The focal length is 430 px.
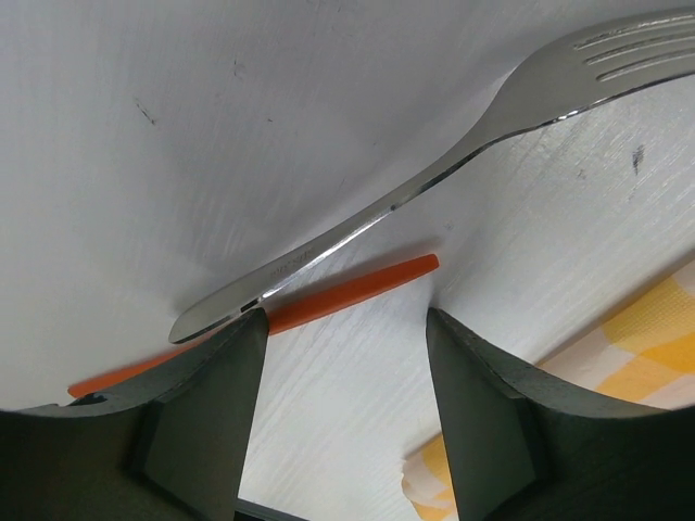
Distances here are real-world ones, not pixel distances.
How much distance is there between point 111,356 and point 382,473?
0.144 metres

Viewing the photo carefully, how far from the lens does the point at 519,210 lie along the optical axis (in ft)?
0.389

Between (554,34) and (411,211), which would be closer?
(554,34)

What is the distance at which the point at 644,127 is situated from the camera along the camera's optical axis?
101 mm

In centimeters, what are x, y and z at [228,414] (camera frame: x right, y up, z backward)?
(-2.9, -3.5, -10.1)

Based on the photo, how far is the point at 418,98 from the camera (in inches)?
4.04

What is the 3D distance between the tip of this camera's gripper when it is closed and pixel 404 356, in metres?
0.030

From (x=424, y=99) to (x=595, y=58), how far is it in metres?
0.036

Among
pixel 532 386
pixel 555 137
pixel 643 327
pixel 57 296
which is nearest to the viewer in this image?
pixel 532 386

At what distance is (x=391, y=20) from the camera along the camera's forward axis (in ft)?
0.306

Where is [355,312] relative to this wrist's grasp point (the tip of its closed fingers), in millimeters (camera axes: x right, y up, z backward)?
(4, 1, 0)

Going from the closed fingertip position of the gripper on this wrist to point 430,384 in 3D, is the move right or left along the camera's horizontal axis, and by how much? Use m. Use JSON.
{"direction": "right", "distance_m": 0.034}

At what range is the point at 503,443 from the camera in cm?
7.3

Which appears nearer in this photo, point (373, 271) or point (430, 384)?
point (373, 271)

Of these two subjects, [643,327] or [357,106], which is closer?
[357,106]

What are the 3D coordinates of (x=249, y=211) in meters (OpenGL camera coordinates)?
(-0.030, 0.017, -0.128)

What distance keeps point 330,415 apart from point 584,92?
0.160 metres

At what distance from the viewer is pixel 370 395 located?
0.589 ft

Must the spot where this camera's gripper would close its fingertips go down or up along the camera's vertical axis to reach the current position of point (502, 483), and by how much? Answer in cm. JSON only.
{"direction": "down", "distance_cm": 2.1}

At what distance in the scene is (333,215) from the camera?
12.5cm

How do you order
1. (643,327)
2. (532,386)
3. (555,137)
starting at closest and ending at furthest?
(532,386), (555,137), (643,327)

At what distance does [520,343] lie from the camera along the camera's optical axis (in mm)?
151

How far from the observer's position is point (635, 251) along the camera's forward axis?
12.2 cm

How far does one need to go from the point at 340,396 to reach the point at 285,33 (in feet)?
0.456

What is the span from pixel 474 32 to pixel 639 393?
137 millimetres

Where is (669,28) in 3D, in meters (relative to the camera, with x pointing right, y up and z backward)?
(0.064, 0.048, -0.085)

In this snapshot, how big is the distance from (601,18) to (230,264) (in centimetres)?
11.8
